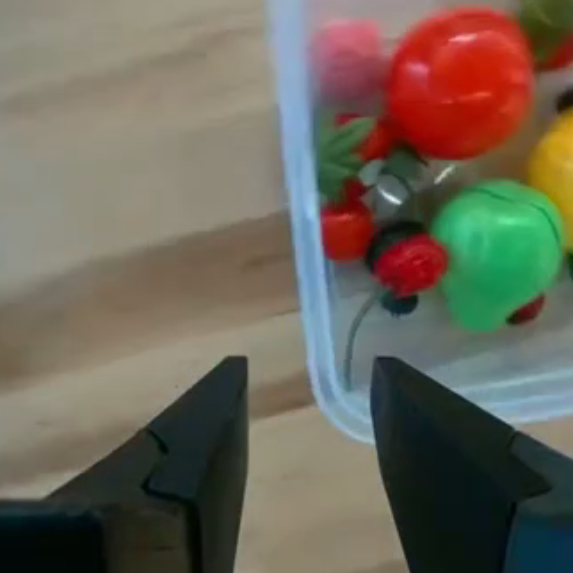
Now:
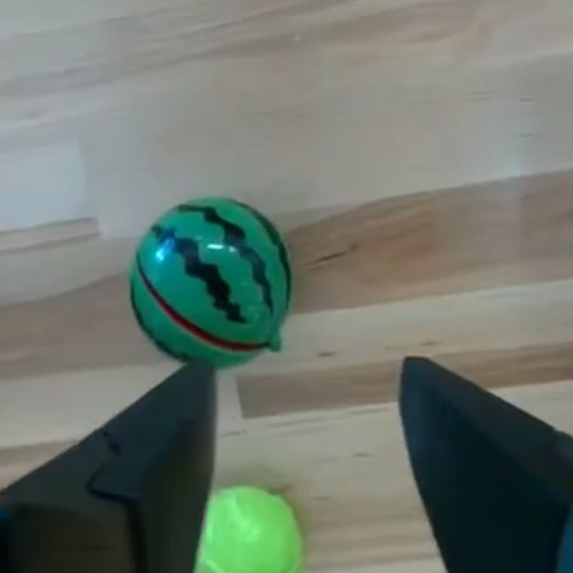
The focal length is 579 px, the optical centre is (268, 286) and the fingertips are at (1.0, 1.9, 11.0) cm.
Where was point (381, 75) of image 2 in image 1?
[56, 143]
